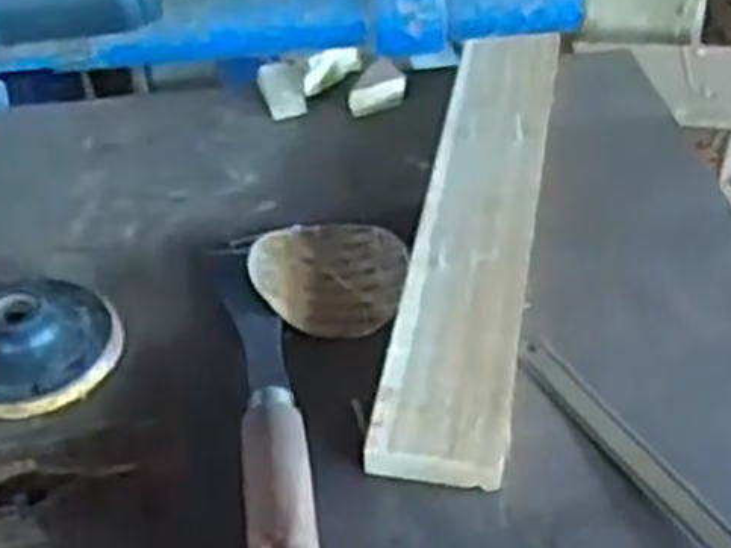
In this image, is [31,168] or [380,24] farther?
[31,168]

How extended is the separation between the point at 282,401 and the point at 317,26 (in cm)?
21.2

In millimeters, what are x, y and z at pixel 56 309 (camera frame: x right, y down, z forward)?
(-160, 19, 590)

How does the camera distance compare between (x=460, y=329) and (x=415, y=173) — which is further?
(x=415, y=173)

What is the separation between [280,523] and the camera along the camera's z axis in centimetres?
47.6

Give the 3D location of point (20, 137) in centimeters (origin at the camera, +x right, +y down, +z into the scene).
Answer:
(-22.2, -8.8, 74.1)

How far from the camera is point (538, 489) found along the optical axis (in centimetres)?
52.0

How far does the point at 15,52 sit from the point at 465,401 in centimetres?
27.5

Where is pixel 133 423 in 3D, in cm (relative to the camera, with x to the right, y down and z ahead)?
(-11.4, 7.4, 55.7)

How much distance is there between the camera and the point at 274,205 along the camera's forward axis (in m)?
0.682

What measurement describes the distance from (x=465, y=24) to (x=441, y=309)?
0.707ft

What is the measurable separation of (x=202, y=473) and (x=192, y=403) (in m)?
0.043

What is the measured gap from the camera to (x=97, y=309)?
0.606m

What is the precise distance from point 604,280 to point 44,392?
30.7cm

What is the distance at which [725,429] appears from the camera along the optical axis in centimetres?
53.7

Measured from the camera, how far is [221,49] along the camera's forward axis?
38.7cm

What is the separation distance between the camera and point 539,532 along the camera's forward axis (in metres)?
0.503

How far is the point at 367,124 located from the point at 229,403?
0.844 ft

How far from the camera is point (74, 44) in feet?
1.157

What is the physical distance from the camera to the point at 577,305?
60.7 centimetres

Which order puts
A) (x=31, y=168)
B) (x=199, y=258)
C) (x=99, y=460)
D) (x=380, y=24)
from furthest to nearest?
(x=31, y=168)
(x=199, y=258)
(x=99, y=460)
(x=380, y=24)

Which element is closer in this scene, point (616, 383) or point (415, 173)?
point (616, 383)

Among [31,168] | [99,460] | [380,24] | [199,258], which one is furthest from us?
[31,168]
